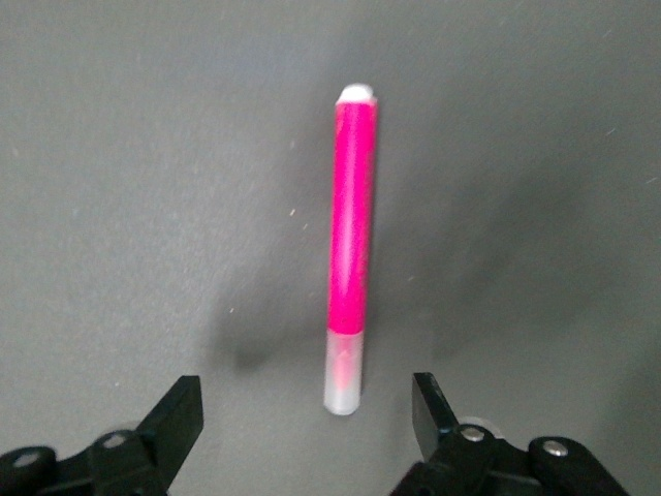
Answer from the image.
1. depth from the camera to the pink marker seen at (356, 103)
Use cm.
14.8 cm, roughly.
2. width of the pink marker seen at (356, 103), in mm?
Roughly 15 mm.
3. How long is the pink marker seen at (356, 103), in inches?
Approximately 5.4 in.
